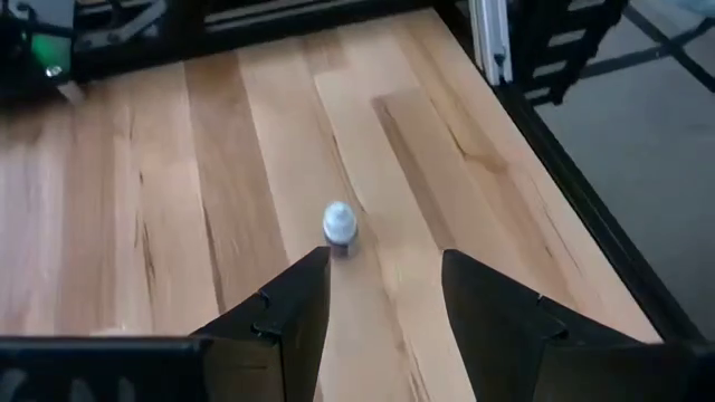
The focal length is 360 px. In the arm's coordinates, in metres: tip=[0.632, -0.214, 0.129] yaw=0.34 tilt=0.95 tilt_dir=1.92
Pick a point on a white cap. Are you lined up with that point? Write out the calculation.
White cap: pixel (339, 218)
Spot straight below the gripper: (383, 346)
Error right in the picture ≈ -0.022 m
Error up in the picture ≈ 0.052 m
Picture right, in the arm's axes = (cos(yaw), sin(yaw)) = (cos(0.34), sin(0.34)) = (0.943, 0.333)
Picture up, in the arm's axes = (-sin(yaw), cos(yaw)) = (-0.333, 0.943)
Move = error right · picture right + error up · picture up = -0.022 · (0.943, 0.333) + 0.052 · (-0.333, 0.943) = (-0.038, 0.042) m
New position = tip + move = (0.632, -0.214) + (-0.038, 0.042) = (0.594, -0.172) m
Distance to move = √((-0.038)² + 0.042²) = 0.057 m
Lined up (within 0.02 m)? 0.057 ≥ 0.02, so no
